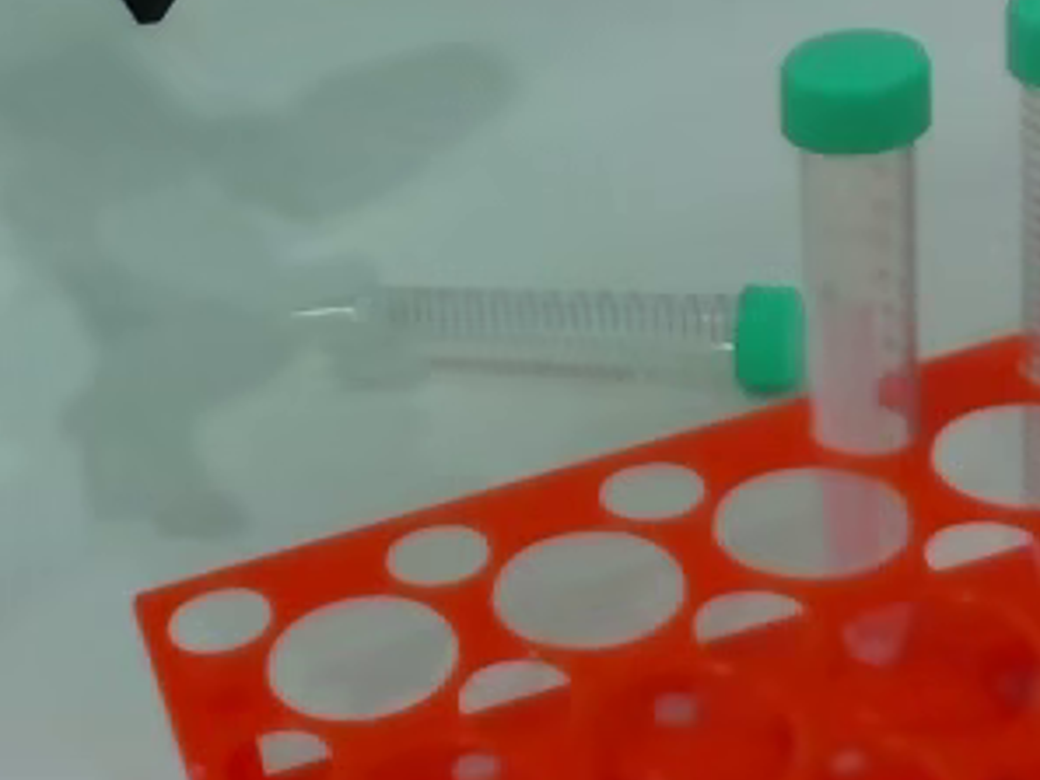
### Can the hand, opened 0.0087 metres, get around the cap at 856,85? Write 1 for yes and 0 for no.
0

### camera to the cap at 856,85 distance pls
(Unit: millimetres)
Roughly 308 millimetres from the viewpoint.

